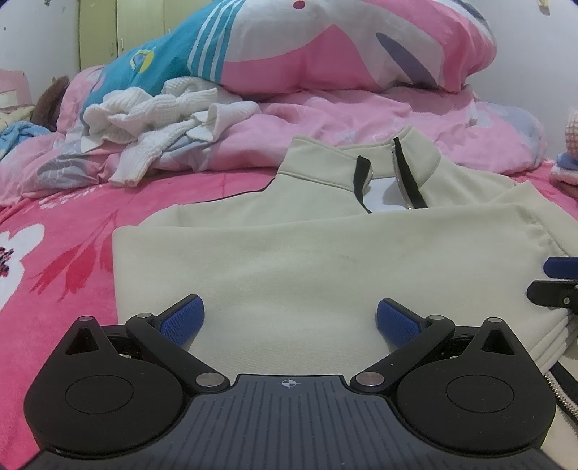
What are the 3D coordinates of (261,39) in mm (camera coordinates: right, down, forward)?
(-53, -360, 395)

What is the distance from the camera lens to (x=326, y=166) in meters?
0.273

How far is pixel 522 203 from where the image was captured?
0.698 feet

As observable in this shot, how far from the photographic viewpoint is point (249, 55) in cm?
41.8

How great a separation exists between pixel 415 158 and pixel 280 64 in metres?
0.334

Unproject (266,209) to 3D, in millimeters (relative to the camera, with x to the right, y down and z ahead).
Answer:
(-20, -25, 235)

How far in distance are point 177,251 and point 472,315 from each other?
7.55 inches

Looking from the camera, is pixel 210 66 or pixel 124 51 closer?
pixel 210 66

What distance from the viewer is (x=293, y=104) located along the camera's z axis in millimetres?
429

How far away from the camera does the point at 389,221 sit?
202 millimetres

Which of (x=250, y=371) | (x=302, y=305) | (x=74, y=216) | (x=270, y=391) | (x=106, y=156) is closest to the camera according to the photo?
(x=270, y=391)

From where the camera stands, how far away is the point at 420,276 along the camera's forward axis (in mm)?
161

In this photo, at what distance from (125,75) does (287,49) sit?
1.331 ft

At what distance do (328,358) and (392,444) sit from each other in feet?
0.277

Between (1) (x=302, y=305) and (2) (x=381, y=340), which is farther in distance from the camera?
(1) (x=302, y=305)

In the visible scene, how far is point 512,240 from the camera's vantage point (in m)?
0.184

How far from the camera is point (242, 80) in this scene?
1.519 ft

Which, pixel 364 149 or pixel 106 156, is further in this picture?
pixel 106 156

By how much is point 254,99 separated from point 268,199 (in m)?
0.374

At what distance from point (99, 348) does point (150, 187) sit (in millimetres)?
324

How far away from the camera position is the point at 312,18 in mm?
362

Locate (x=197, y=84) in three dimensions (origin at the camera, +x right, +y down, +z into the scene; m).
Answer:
(-0.183, -0.303, 0.455)

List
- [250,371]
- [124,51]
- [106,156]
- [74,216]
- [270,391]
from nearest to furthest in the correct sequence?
1. [270,391]
2. [250,371]
3. [74,216]
4. [106,156]
5. [124,51]
